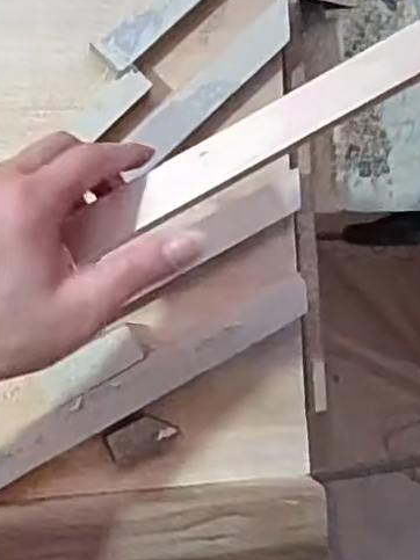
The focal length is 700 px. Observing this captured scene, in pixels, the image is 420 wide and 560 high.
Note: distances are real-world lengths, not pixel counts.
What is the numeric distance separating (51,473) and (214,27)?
35.9 cm

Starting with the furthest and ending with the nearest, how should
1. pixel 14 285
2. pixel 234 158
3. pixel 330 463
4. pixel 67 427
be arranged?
pixel 330 463
pixel 67 427
pixel 234 158
pixel 14 285

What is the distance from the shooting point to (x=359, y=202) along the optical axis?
60.8 cm

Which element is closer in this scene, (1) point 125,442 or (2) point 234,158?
(2) point 234,158

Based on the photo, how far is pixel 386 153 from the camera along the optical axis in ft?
2.03

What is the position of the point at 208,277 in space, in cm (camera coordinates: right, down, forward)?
(-0.2, -0.2, 53.4)

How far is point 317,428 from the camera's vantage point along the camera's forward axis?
1.49 meters

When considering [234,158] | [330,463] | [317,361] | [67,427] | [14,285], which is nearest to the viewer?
[14,285]

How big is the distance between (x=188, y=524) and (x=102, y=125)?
29.1cm

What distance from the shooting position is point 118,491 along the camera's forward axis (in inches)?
19.98

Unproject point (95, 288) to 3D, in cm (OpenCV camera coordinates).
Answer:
(-5.2, 0.4, 31.7)

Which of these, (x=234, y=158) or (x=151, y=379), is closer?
(x=234, y=158)

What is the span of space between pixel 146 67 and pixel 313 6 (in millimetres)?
164

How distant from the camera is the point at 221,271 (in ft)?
1.76

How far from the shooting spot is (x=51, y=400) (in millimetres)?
494

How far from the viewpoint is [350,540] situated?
4.856 ft

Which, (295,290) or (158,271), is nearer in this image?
(158,271)

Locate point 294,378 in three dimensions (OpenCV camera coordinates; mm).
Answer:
(62, 74, 548)

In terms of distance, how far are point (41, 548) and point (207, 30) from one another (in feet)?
1.31

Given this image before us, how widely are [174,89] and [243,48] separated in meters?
0.06

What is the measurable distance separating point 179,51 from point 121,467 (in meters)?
0.32

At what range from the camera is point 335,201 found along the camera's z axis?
59.9 centimetres

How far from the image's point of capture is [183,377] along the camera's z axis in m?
0.52
